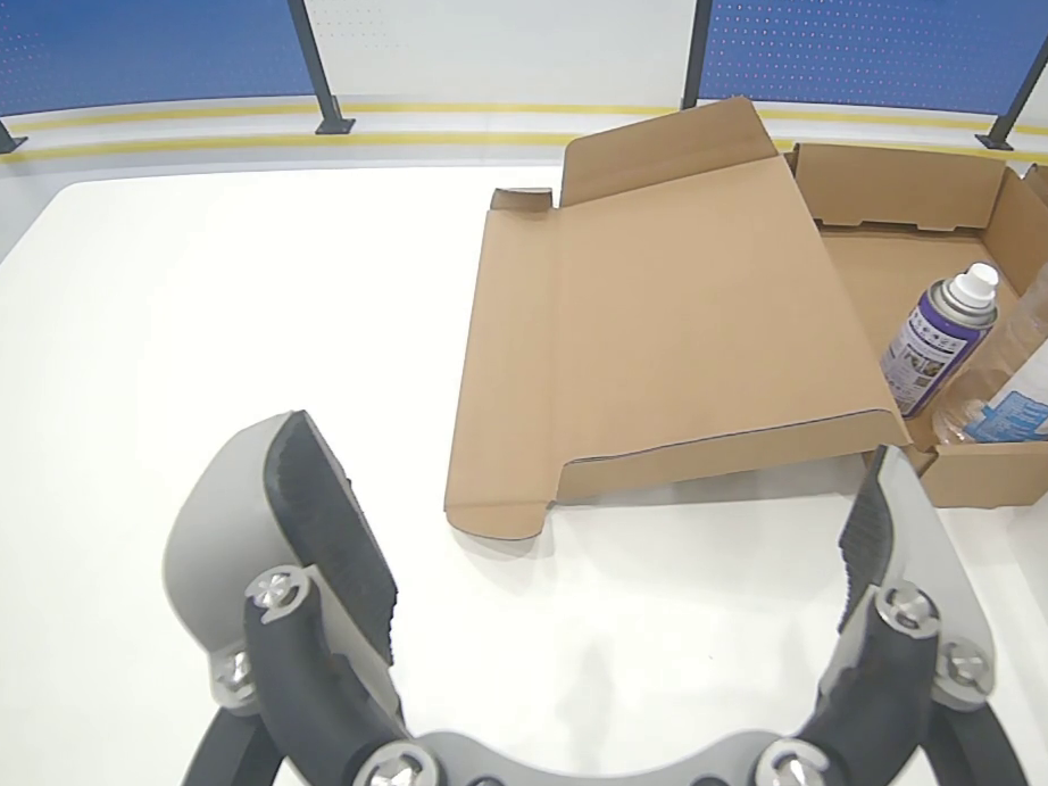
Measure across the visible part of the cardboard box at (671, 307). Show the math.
Actual span: about 26.7 cm
Opposite edges: (465, 359), (831, 267)
Span in pixels = sqrt((831 - 465)^2 + (359 - 267)^2) = 377 px
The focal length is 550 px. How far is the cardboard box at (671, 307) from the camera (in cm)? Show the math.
Distance from the camera = focal length * actual span / span in pixels = 550 * 26.7 / 377 = 39.0 cm
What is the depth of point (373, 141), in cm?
213.7
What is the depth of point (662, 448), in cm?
27.7
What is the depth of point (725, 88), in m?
2.167
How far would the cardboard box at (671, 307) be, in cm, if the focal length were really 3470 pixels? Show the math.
Distance from the camera = focal length * actual span / span in pixels = 3470 * 26.7 / 377 = 245.8 cm
